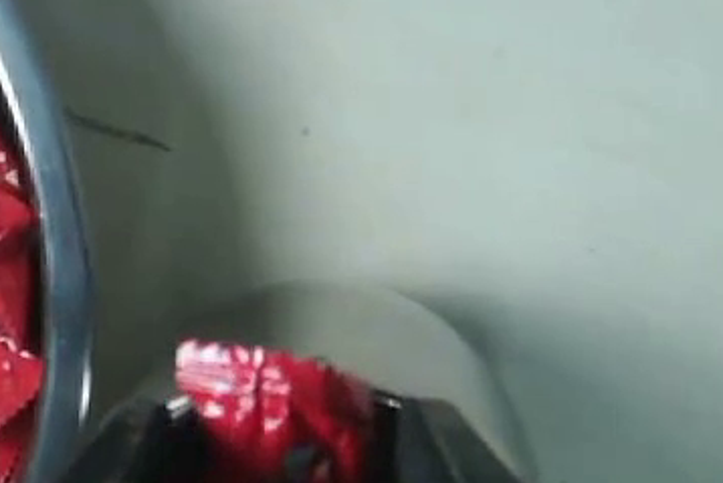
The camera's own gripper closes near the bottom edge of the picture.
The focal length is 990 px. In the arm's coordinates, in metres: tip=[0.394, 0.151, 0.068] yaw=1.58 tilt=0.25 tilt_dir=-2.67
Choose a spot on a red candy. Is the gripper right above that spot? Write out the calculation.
Red candy: at (263, 393)
Going straight down, the gripper lands at: (285, 470)
Error right in the image ≈ -0.002 m
Error up in the image ≈ 0.011 m
Image right, in the arm's axes = (cos(yaw), sin(yaw)) = (cos(1.58), sin(1.58)) = (-0.009, 1.000)
Image up, in the arm's axes = (-sin(yaw), cos(yaw)) = (-1.000, -0.009)
Move = error right × image right + error up × image up = -0.002 × (-0.009, 1.000) + 0.011 × (-1.000, -0.009) = (-0.011, -0.002) m
Target = tip + move = (0.394, 0.151) + (-0.011, -0.002) = (0.383, 0.149) m
Length of the move = √((-0.011)² + (-0.002)²) = 0.011 m
Lined up (within 0.02 m)? 0.011 < 0.02, so yes
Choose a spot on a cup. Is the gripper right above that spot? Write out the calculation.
Cup: at (465, 350)
Going straight down, the gripper lands at: (285, 470)
Error right in the image ≈ 0.028 m
Error up in the image ≈ -0.007 m (measured parallel to the ground, though from here the point appears above the landing spot)
Image right, in the arm's axes = (cos(yaw), sin(yaw)) = (cos(1.58), sin(1.58)) = (-0.009, 1.000)
Image up, in the arm's axes = (-sin(yaw), cos(yaw)) = (-1.000, -0.009)
Move = error right × image right + error up × image up = 0.028 × (-0.009, 1.000) + (-0.007) × (-1.000, -0.009) = (0.007, 0.028) m
Target = tip + move = (0.394, 0.151) + (0.007, 0.028) = (0.401, 0.179) m
Length of the move = √(0.007² + 0.028²) = 0.029 m
Lined up (within 0.02 m)? 0.029 ≥ 0.02, so no
